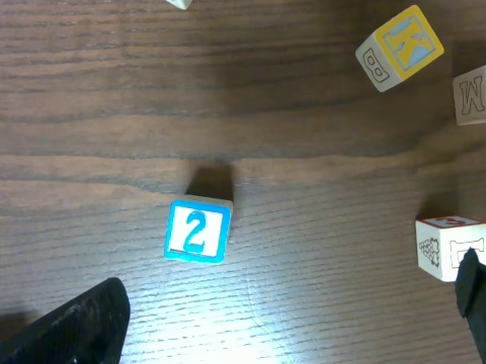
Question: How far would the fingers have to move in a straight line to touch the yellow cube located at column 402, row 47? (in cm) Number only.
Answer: 14.3

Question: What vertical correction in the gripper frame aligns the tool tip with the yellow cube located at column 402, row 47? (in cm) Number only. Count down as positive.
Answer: -6.4

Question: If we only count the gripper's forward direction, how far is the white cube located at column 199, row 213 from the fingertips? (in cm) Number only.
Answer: 6.9

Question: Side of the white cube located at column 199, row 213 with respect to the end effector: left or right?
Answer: left

